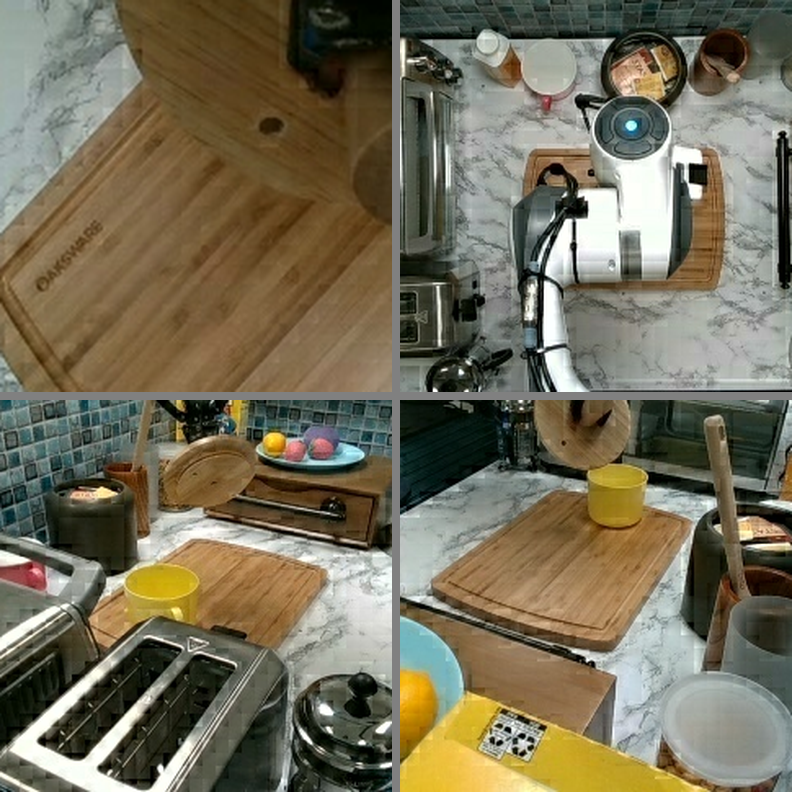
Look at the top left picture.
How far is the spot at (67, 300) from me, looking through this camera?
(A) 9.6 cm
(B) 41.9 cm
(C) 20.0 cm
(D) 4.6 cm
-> B
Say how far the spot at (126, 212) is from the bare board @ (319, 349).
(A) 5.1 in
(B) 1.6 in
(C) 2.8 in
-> A
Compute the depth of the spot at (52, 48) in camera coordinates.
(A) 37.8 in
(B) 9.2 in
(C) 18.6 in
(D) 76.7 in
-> C
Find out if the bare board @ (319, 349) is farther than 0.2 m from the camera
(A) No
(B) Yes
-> B
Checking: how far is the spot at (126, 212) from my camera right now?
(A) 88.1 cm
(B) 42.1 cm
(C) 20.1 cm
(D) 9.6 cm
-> B
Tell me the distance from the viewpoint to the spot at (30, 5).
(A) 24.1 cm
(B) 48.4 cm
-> B
